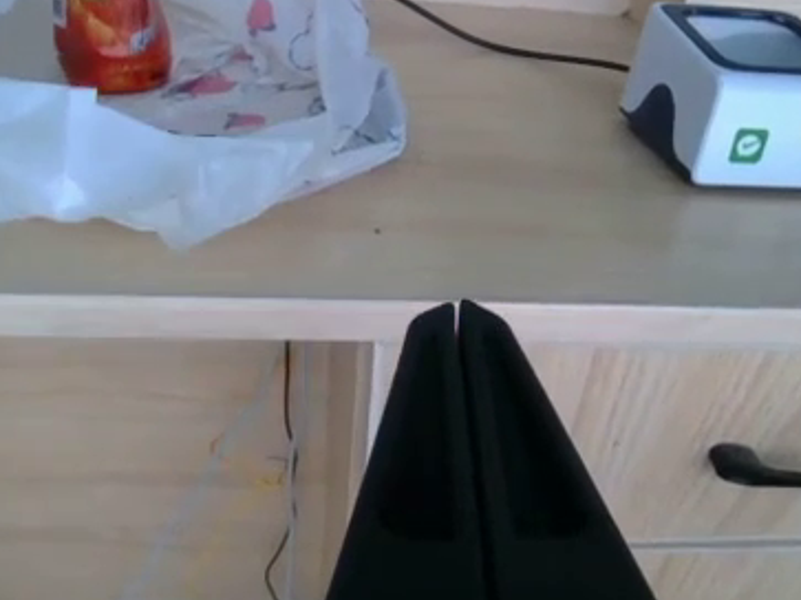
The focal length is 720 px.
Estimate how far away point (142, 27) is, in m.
0.400
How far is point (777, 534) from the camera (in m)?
0.364
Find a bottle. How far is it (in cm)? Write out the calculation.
Position in the image: (109, 18)
Endpoints: (56, 22), (161, 12)
Size in pixels = sqrt((161 - 56)^2 + (22 - 12)^2) = 105 px
Real size: about 5.7 cm
Distance = focal length * real size / size in pixels = 720 * 5.7 / 105 = 39.1 cm
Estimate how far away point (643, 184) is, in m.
0.356
